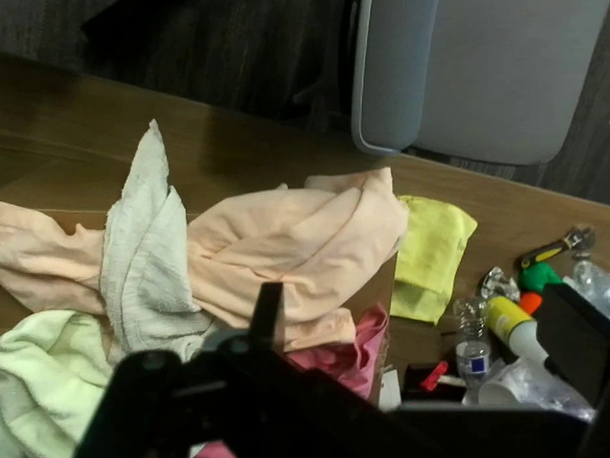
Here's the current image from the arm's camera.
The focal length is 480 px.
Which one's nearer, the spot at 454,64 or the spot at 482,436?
The spot at 482,436 sits closer.
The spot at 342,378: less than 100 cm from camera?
yes
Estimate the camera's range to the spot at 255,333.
The depth is 12.5 cm.
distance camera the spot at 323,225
Close to 51.0 cm.
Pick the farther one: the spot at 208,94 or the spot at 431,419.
The spot at 208,94 is further.
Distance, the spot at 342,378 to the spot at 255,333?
Looks like 47.6 cm.
